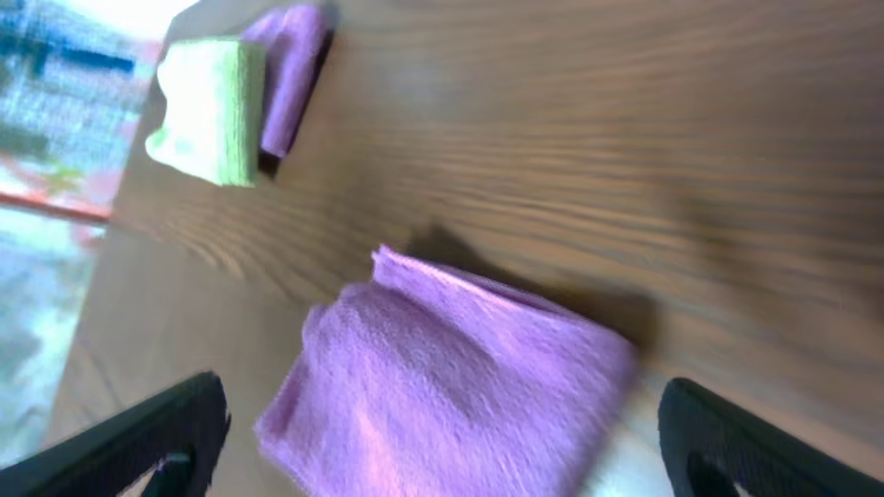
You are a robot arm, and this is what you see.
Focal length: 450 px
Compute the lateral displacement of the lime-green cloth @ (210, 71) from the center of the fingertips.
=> left by 18.3 centimetres
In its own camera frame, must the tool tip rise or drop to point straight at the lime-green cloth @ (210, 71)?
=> up
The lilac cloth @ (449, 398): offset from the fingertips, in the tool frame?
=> right by 0.4 centimetres; down by 5.6 centimetres; forward by 6.3 centimetres
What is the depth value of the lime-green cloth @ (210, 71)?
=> approximately 35.3 centimetres
